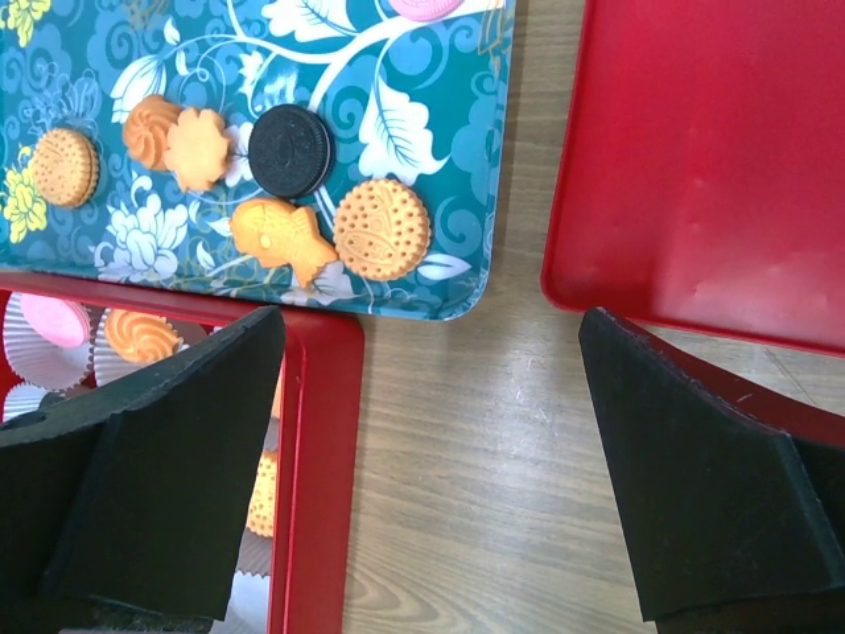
<question>Toward which side of the frame must the round dotted cookie at (383, 223) be moved to get to the pink cookie at (62, 322)? Say left or right. Format: JSON</question>
<answer>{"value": "left"}</answer>
<question>Out of the black cookie at (292, 152) and the flower-shaped cookie at (198, 144), which is farther from where the gripper's fingertips are? Format: JSON</question>
<answer>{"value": "flower-shaped cookie"}</answer>
<question>Suppose the gripper extends 0.07 meters forward. Do the fingertips end up beyond the point level with the pink cookie at (62, 322)? Format: JSON</question>
<answer>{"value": false}</answer>
<question>In this photo, would you say the black cookie at (292, 152) is down or up from the pink cookie at (62, 322)? Format: JSON</question>
<answer>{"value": "up"}</answer>
<question>Toward the pink cookie at (62, 322) in the image: is the round dotted cookie at (383, 223) moved up or down? Format: JSON</question>
<answer>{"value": "down"}</answer>
